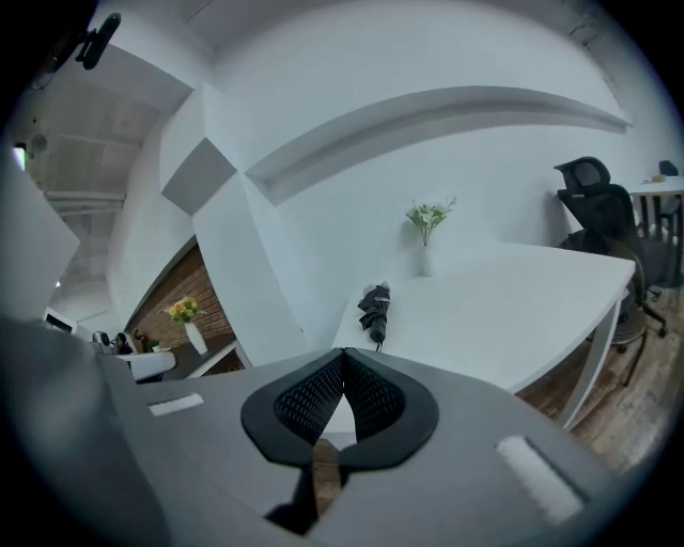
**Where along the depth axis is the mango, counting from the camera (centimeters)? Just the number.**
Not in this picture

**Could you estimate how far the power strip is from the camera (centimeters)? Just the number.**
No power strip visible

